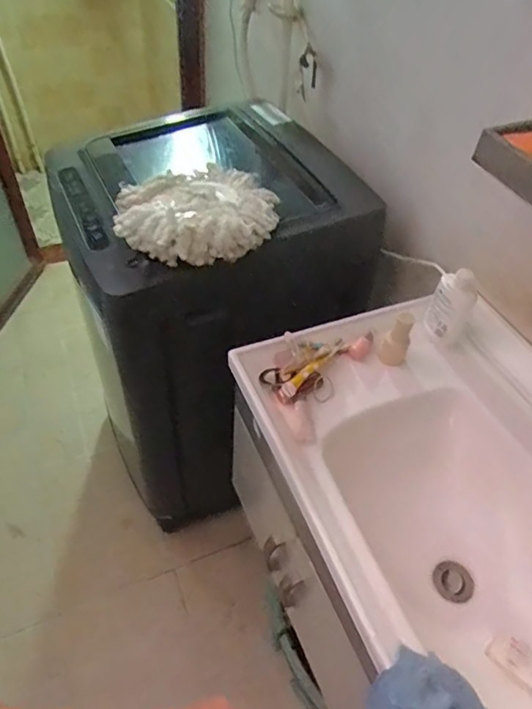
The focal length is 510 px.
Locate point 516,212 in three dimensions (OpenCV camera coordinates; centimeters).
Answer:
(38.6, -21.8, 78.2)

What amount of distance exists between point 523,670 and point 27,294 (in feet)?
6.246

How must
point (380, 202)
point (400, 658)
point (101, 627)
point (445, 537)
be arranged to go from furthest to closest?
1. point (101, 627)
2. point (380, 202)
3. point (445, 537)
4. point (400, 658)

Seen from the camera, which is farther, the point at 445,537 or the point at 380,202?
the point at 380,202

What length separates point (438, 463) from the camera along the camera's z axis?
77.5 cm

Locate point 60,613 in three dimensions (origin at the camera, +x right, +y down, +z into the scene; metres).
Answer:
(-0.523, 0.659, 1.291)

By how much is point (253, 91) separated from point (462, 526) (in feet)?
4.350

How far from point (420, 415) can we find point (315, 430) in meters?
0.178

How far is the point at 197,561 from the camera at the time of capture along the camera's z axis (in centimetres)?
135.7

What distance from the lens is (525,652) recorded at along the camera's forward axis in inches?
26.01

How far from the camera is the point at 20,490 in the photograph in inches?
58.91

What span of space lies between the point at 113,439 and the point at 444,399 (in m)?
1.089

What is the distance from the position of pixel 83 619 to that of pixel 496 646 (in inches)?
39.82

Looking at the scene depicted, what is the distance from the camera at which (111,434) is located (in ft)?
5.064

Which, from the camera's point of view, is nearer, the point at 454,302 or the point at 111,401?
the point at 454,302

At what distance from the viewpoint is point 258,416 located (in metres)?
0.764

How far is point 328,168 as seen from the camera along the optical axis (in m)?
1.479

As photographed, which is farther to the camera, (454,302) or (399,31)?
(399,31)

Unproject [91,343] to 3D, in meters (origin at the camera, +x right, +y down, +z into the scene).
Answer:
(-0.595, -0.039, 1.727)

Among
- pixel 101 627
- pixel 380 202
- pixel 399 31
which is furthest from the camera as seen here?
pixel 101 627

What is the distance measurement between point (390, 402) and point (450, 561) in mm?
246

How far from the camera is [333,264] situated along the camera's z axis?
1.003 m

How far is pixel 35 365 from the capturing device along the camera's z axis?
1694 mm
